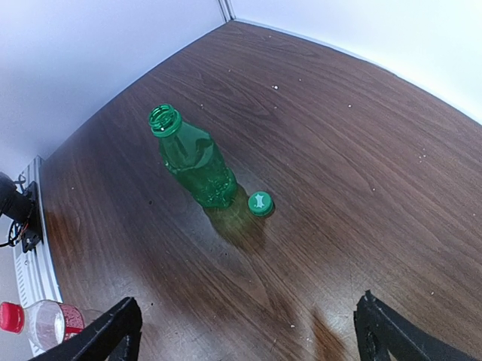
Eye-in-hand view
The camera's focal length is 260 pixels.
The green bottle vs the green cap at 260,202: which is smaller in real life?
[A] the green bottle
[B] the green cap
[B] the green cap

What should the robot do to move the green cap at 260,202 to where the green bottle at 193,158 is? Give the distances along the camera's left/right, up/down and forward/back.
[A] 70 millimeters to the left, then 50 millimeters up, then 63 millimeters back
[B] 70 millimeters to the right, then 50 millimeters up, then 63 millimeters back
[C] 70 millimeters to the left, then 50 millimeters down, then 63 millimeters back
[D] 70 millimeters to the right, then 50 millimeters down, then 63 millimeters back
[A] 70 millimeters to the left, then 50 millimeters up, then 63 millimeters back

